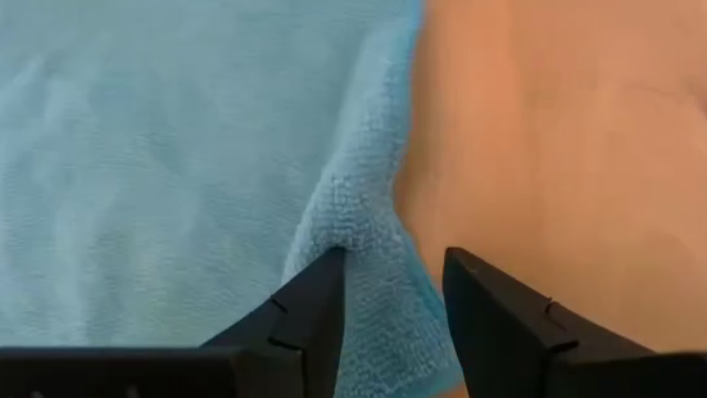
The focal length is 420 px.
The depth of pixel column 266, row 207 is 14 cm.
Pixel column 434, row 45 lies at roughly 13 cm from the camera.
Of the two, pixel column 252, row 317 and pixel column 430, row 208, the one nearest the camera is pixel column 252, row 317.
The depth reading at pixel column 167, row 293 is 14 cm.
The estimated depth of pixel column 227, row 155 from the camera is 14 cm.
